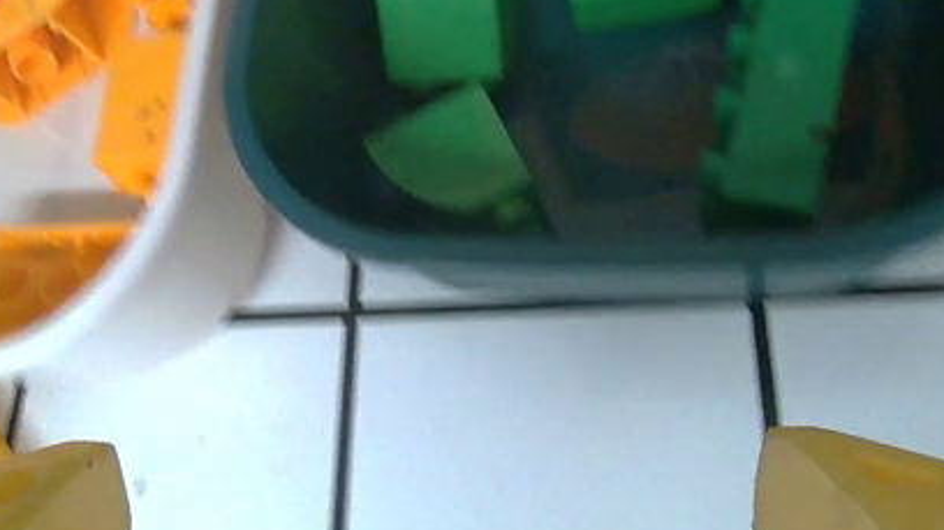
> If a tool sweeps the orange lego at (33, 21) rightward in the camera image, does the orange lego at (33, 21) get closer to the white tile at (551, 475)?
yes
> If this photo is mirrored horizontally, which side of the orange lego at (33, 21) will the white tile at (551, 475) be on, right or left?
left
